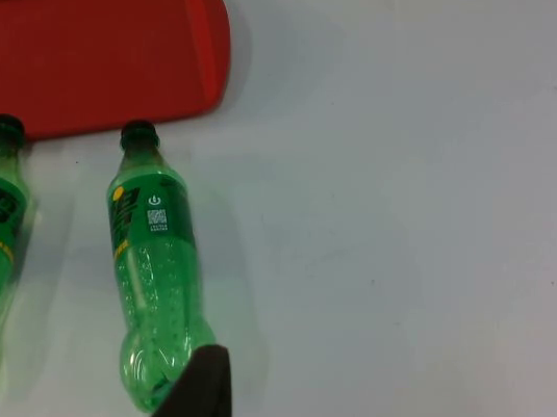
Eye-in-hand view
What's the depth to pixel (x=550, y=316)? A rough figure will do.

44 cm

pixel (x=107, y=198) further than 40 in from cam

no

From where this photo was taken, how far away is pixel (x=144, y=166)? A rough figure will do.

46 cm

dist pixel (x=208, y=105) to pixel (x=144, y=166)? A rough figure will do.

13 cm

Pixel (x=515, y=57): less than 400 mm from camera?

no

